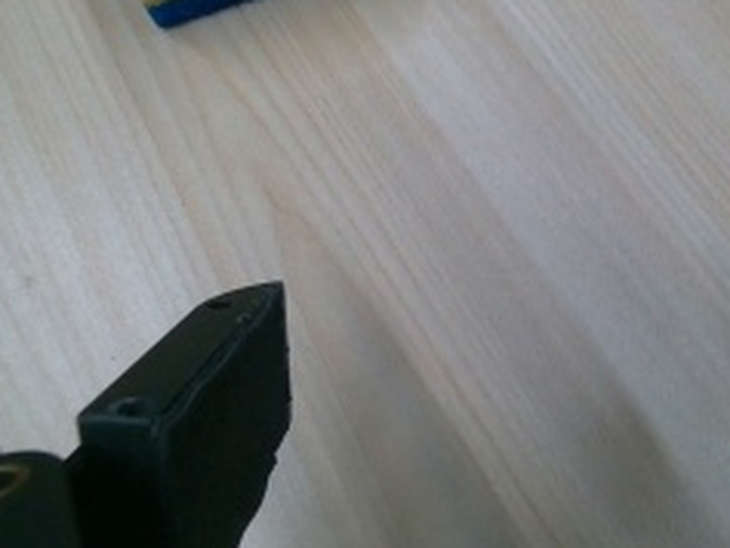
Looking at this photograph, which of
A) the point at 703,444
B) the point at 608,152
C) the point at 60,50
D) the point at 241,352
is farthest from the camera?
the point at 60,50

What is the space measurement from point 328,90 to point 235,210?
3.5 centimetres

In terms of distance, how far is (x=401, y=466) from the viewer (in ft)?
0.426

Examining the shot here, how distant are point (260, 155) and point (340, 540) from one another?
0.083m

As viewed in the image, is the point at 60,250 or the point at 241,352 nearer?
the point at 241,352

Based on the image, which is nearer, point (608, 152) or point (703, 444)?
point (703, 444)

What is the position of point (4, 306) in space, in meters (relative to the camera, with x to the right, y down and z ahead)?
(-0.073, 0.007, 0.150)

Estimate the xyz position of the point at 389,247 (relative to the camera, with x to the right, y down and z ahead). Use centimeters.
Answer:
(0.6, -0.6, 14.4)

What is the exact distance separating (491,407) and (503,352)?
1.1 centimetres

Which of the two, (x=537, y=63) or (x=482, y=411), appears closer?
(x=482, y=411)

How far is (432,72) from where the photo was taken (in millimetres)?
157

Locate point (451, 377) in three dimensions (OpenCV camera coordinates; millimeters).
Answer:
(18, 21, 134)

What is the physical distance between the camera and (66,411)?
0.462 feet

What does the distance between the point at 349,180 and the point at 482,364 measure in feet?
0.165

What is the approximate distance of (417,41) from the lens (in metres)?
0.160

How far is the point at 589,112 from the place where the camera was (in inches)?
5.88

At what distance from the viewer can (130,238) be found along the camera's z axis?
15.1cm

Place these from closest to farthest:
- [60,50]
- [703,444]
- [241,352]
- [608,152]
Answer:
[241,352]
[703,444]
[608,152]
[60,50]

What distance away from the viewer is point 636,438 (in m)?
0.126

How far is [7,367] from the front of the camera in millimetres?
145

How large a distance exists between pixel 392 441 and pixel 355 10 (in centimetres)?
10.3

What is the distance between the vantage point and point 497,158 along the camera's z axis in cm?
14.8

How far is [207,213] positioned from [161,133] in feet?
0.076
